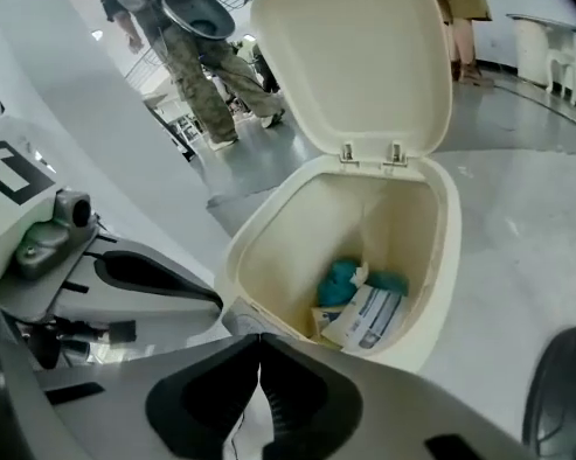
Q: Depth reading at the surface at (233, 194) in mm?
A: 558mm
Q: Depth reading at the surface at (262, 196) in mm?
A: 506mm
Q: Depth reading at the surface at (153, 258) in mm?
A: 108mm
